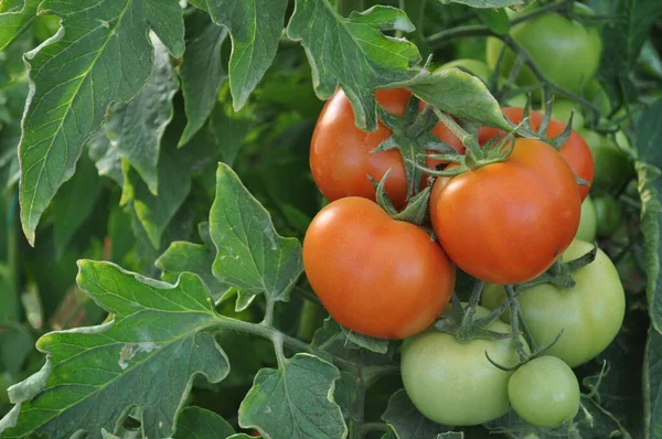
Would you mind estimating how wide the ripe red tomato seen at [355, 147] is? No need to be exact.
3in
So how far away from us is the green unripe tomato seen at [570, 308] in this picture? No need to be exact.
24in
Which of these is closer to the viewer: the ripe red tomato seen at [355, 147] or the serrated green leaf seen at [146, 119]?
The ripe red tomato
